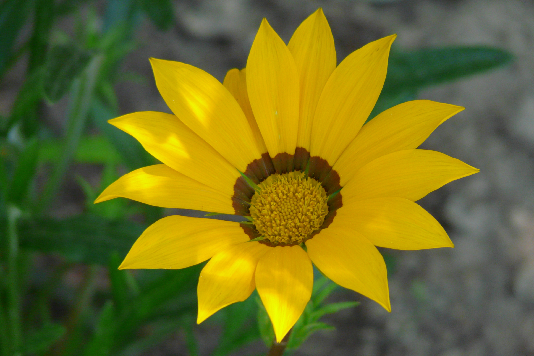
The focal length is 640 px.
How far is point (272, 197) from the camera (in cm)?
13.7
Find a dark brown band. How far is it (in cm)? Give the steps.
Position in the image: (283, 167)
Opposite edges: (233, 196), (338, 175)
Apparent span = √((338 - 233)² + (196 - 175)²) = 107 px
True span ≈ 2.3 cm
Depth = focal length × true span / apparent span = 640 × 2.3 / 107 = 13.8 cm
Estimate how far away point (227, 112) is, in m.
0.126
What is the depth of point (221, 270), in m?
0.111
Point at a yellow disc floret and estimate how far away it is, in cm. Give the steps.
Position in the image: (288, 207)
Opposite edges: (252, 221), (326, 193)
Apparent span = √((326 - 252)² + (221 - 193)²) = 79 px
True span ≈ 1.7 cm
Depth = focal length × true span / apparent span = 640 × 1.7 / 79 = 13.8 cm
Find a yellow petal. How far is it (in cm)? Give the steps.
Position in the image: (273, 91)
Opposite edges: (264, 18), (283, 169)
Apparent span = √((283 - 264)² + (169 - 18)²) = 152 px
True span ≈ 3.0 cm
Depth = focal length × true span / apparent span = 640 × 3.0 / 152 = 12.6 cm
